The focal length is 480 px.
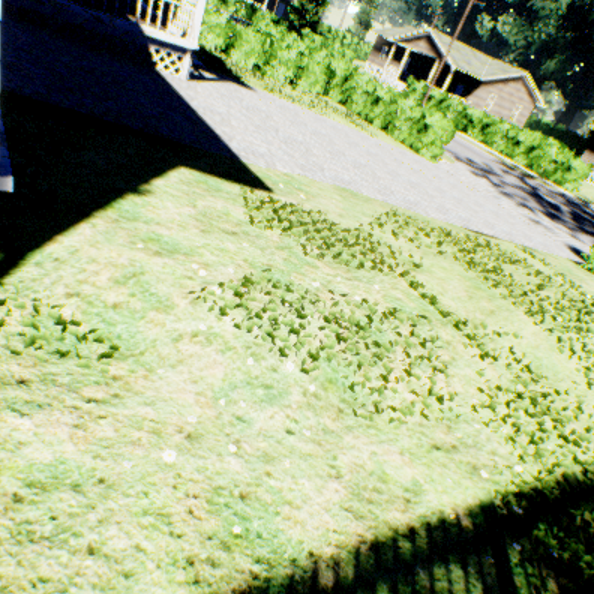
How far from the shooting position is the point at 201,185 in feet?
23.4

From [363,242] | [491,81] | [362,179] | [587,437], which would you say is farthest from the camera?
[491,81]

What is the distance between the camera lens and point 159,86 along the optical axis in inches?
453

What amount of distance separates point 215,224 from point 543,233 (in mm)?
18648

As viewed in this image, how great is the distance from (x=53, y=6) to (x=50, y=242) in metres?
9.57

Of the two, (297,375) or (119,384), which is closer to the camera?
(119,384)

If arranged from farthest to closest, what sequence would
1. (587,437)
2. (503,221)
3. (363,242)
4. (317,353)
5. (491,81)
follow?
(491,81)
(503,221)
(363,242)
(587,437)
(317,353)

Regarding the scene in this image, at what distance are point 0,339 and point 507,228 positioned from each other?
16.8 meters

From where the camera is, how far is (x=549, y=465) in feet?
17.0

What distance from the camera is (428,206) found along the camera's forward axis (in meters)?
13.9

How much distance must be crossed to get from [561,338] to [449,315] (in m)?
2.85

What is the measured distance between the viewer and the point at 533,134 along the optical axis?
4571cm

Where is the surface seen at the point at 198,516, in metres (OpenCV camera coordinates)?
(-0.64, 1.42, 3.03)

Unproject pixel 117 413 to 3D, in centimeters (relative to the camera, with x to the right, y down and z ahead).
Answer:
(-133, 87, 351)

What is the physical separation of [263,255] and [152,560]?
3.87 meters

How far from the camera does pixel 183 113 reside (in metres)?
10.3

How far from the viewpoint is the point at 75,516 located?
8.92 ft

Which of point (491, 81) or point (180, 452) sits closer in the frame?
point (180, 452)

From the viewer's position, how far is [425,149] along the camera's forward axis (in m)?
24.7

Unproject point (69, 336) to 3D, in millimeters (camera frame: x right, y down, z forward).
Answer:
(-1910, 339, 4012)

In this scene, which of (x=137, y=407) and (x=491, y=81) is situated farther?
(x=491, y=81)

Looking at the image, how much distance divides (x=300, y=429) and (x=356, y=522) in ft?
3.05

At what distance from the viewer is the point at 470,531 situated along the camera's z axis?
3.87 metres
